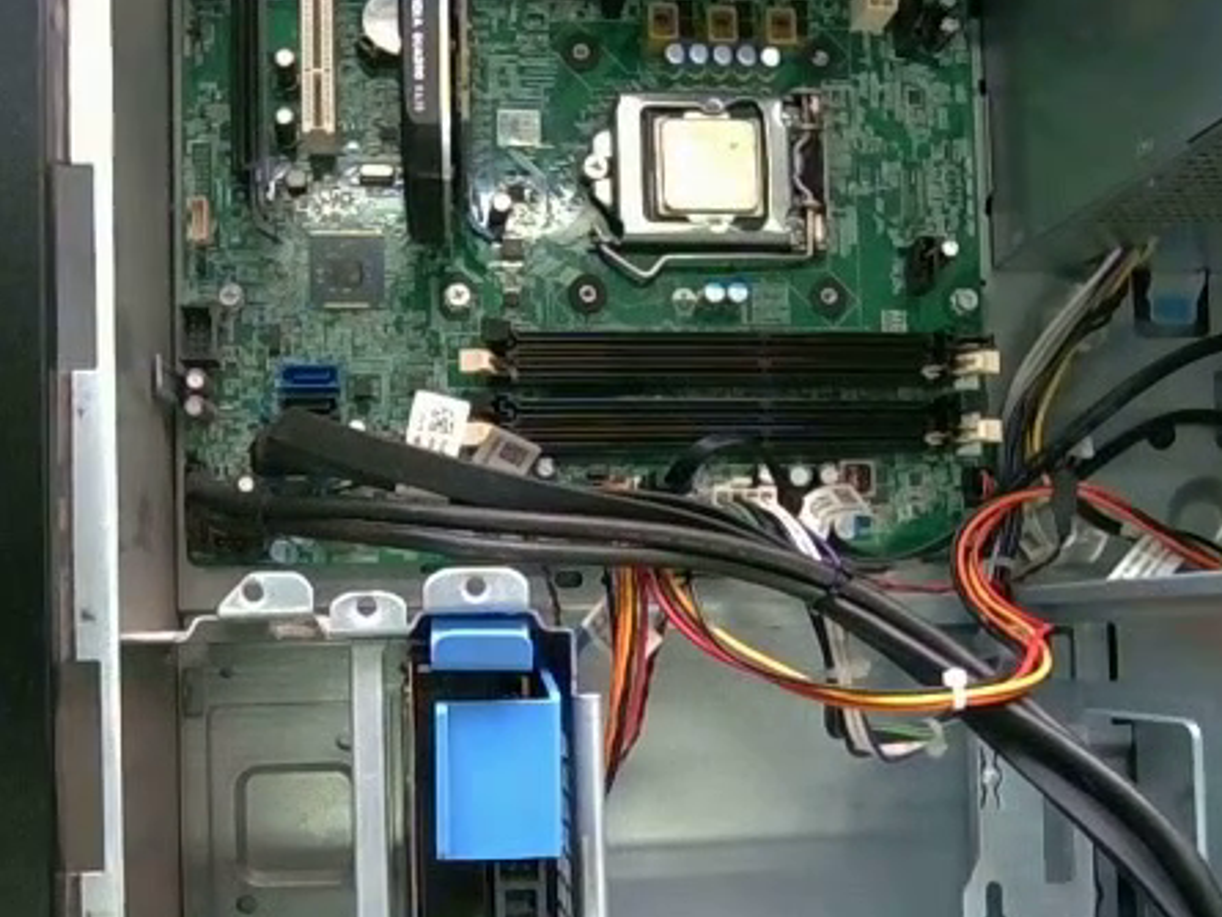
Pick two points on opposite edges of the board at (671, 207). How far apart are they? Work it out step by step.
Real size: about 24.6 cm
Edges: (177, 207), (978, 207)
Apparent size = 978 - 177 = 801 px
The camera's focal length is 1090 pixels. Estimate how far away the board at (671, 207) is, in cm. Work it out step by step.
Depth = focal length * real size / apparent size = 1090 * 24.6 / 801 = 33.5 cm
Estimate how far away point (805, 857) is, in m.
0.344
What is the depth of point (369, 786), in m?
0.181
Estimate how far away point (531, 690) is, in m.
0.194
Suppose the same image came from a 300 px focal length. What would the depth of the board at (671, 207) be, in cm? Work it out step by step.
Depth = focal length * real size / apparent size = 300 * 24.6 / 801 = 9.2 cm
